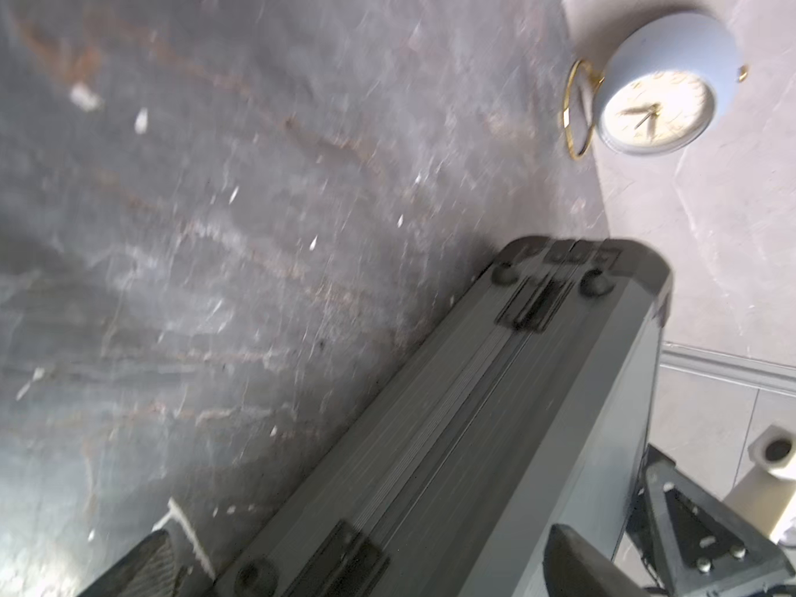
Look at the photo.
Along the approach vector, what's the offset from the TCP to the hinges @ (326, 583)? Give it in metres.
Approx. 0.030 m
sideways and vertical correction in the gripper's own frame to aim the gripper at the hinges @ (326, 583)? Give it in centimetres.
Left: 1.3 cm and down: 5.6 cm
